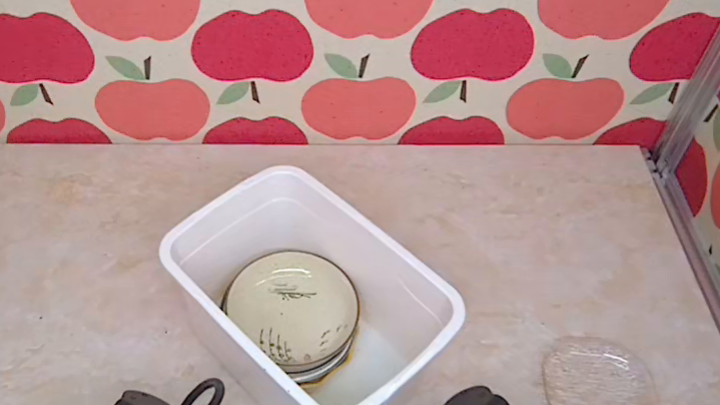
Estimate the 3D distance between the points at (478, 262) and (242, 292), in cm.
36.6
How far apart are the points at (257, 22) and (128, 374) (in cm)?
54.1
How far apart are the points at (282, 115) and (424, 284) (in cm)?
47.3
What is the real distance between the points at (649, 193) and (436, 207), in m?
0.349
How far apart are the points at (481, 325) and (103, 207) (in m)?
0.600
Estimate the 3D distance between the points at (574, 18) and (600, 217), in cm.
30.9
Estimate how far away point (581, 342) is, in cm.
99.4
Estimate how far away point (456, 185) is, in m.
1.195
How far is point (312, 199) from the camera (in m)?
0.954
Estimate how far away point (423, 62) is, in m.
1.149
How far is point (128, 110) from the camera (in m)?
1.204
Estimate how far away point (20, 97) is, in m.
1.188
